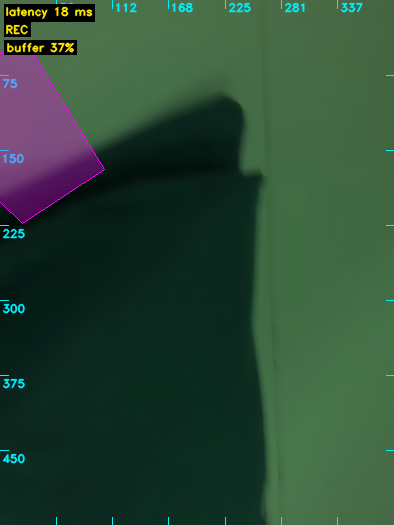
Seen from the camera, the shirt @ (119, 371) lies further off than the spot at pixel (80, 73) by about 2.4 in.
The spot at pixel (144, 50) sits 10.1 in from the camera.
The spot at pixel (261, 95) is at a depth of 12.9 in.
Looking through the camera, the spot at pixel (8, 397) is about 9.8 in away.
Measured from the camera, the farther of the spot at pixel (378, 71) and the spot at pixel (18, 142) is the spot at pixel (378, 71).
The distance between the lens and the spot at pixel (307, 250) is 16.4 in.
